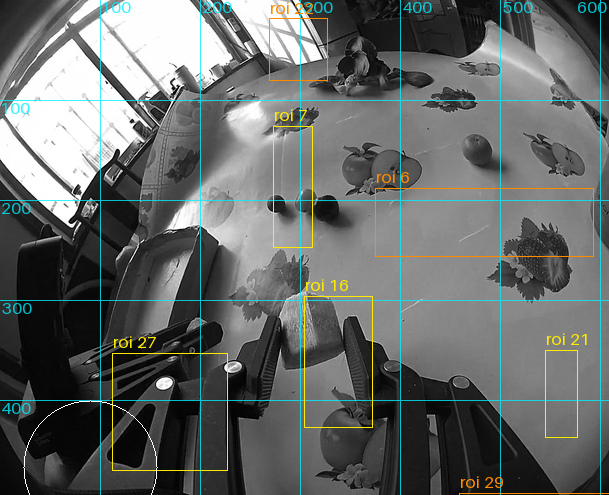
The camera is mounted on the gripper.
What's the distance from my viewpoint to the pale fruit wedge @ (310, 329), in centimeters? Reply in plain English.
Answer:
About 10.9 centimeters from the camera.
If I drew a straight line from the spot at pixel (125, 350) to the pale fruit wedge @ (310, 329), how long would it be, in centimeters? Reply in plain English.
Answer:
About 15.9 centimeters, straight-line.
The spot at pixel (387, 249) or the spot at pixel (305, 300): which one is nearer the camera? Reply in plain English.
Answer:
The spot at pixel (305, 300) is nearer.
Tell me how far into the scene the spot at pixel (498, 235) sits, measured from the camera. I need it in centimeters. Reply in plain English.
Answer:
Somewhere near 15.3 centimeters.
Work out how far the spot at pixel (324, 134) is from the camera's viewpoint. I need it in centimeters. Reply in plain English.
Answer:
About 29.1 centimeters from the camera.
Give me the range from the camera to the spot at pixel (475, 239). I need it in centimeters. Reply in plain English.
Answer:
Roughly 16.3 centimeters.
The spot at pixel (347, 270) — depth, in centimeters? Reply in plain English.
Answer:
Estimated at 20.6 centimeters.
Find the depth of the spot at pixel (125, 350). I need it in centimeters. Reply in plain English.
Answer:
The spot at pixel (125, 350) sits about 13.8 centimeters away.
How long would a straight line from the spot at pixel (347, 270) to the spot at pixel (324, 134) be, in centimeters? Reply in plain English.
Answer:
I'd say 20.2 centimeters.
